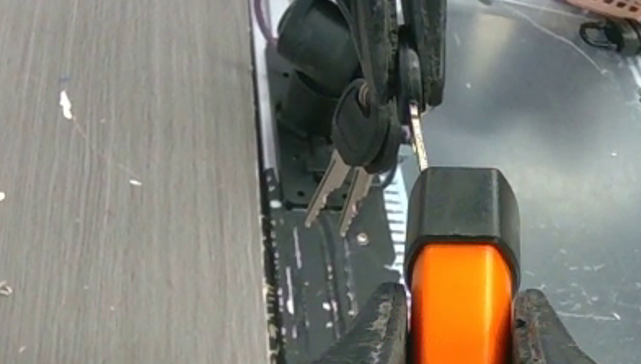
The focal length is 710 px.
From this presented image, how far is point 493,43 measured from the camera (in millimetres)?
849

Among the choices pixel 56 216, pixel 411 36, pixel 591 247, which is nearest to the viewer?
pixel 411 36

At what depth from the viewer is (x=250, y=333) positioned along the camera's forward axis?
0.538 metres

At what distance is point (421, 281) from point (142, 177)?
50.1cm

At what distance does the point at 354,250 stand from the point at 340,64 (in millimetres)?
156

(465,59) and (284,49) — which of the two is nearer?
(284,49)

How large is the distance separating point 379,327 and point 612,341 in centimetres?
57.8

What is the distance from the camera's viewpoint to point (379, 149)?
0.633ft

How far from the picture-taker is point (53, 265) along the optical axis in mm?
535

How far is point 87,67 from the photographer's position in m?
0.655

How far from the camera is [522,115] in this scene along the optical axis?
781 millimetres

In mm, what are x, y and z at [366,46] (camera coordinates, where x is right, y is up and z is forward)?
(12, 32, 172)

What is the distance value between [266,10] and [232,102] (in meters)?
0.130

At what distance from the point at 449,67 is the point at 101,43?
0.353 metres

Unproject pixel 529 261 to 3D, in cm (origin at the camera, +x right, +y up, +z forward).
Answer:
(19.9, -7.6, 64.9)

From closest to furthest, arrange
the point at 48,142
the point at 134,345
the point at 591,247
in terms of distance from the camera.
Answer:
the point at 134,345 → the point at 48,142 → the point at 591,247

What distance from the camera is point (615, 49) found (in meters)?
0.919

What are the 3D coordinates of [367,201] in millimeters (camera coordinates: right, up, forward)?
(44, -18, 642)

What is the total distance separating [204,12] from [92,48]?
0.120 meters

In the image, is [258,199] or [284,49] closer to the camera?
[284,49]

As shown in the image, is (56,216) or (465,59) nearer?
(56,216)

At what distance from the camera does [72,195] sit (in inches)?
22.61

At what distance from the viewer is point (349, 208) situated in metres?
0.613
